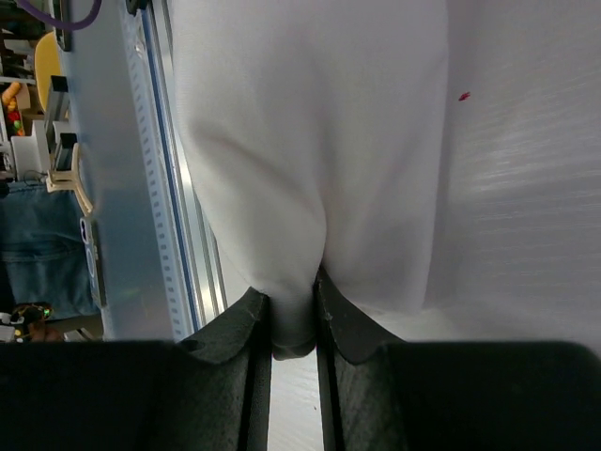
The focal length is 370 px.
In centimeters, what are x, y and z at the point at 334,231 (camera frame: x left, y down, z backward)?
(-1.3, 0.2, -13.2)

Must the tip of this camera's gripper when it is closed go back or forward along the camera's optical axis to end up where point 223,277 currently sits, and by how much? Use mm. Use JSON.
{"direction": "forward", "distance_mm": 132}

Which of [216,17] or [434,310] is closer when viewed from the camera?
[216,17]

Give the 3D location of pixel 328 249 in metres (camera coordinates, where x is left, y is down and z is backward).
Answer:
(-0.011, 0.008, -0.134)

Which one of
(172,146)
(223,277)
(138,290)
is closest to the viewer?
(223,277)

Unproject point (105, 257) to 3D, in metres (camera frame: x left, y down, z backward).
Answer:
(0.334, 0.054, -0.631)

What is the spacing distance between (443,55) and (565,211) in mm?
62

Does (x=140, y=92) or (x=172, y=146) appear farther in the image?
(x=140, y=92)

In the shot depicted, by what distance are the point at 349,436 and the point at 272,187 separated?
0.232 ft

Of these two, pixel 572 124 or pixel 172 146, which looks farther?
pixel 172 146

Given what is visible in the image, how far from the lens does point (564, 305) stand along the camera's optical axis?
10.7 centimetres

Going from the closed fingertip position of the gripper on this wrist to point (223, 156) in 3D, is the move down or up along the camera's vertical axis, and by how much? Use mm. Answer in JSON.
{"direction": "up", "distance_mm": 42}

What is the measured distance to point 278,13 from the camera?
0.102 m

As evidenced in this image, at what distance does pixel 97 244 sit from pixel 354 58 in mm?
679

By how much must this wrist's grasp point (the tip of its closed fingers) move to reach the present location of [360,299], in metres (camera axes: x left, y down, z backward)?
(-0.027, 0.009, -0.002)

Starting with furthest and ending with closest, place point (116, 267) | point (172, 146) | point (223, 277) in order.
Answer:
point (116, 267)
point (172, 146)
point (223, 277)

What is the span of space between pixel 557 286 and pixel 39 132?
3.444ft

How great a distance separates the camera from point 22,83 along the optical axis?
2831 mm

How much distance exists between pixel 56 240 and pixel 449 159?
0.864 meters

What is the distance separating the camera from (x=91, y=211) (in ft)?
2.154

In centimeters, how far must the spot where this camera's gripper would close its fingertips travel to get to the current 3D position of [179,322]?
25.6

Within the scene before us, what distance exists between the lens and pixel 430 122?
0.126 m

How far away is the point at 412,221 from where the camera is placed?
0.136 m

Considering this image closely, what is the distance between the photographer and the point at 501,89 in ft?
0.368

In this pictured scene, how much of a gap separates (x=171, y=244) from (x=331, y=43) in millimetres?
287

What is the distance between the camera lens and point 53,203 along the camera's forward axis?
2.471 ft

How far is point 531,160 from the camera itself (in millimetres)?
109
